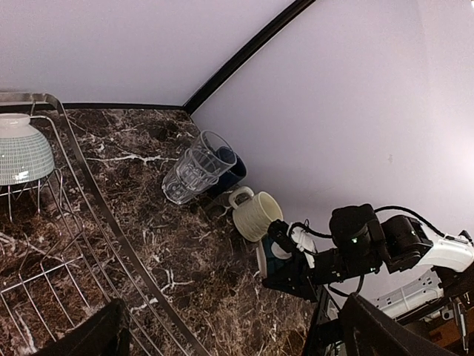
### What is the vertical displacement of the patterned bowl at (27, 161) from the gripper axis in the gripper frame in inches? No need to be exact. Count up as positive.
1

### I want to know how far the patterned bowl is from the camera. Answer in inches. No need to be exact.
8

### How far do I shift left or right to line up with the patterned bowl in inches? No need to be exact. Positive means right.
-8

